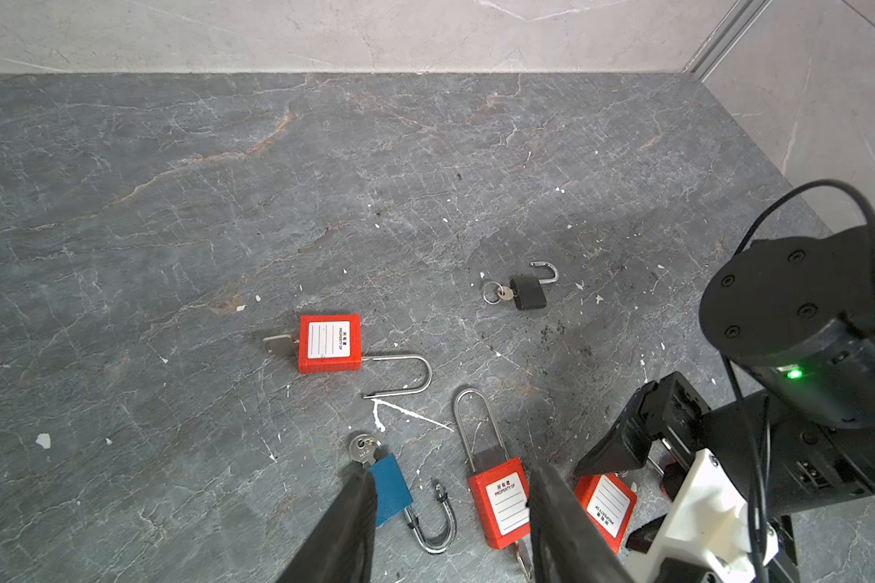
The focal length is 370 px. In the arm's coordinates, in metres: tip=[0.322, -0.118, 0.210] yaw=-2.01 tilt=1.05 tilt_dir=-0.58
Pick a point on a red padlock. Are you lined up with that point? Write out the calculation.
Red padlock: at (500, 485)
Where the gripper would land, going straight down: (384, 520)
Error right in the picture ~ 0.081 m
Error up in the picture ~ 0.019 m
Picture right, in the arm's axes = (cos(yaw), sin(yaw)) = (cos(-2.01), sin(-2.01)) = (-0.425, -0.905)
Picture up, in the arm's axes = (-sin(yaw), cos(yaw)) = (0.905, -0.425)
Move = error right * picture right + error up * picture up = 0.081 * (-0.425, -0.905) + 0.019 * (0.905, -0.425) = (-0.017, -0.081) m
Target = tip + move = (0.322, -0.118) + (-0.017, -0.081) = (0.305, -0.199) m
Distance to move = sqrt((-0.017)**2 + (-0.081)**2) = 0.083 m
Lined up (within 0.02 m)? 0.083 >= 0.02, so no
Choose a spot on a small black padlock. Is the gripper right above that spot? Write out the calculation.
Small black padlock: at (529, 297)
Where the gripper would land, going straight down: (384, 520)
Error right in the picture ~ 0.125 m
Error up in the picture ~ 0.174 m
Picture right, in the arm's axes = (cos(yaw), sin(yaw)) = (cos(-2.01), sin(-2.01)) = (-0.425, -0.905)
Picture up, in the arm's axes = (-sin(yaw), cos(yaw)) = (0.905, -0.425)
Move = error right * picture right + error up * picture up = 0.125 * (-0.425, -0.905) + 0.174 * (0.905, -0.425) = (0.104, -0.187) m
Target = tip + move = (0.322, -0.118) + (0.104, -0.187) = (0.426, -0.305) m
Distance to move = sqrt(0.104**2 + (-0.187)**2) = 0.214 m
Lined up (within 0.02 m)? 0.214 >= 0.02, so no
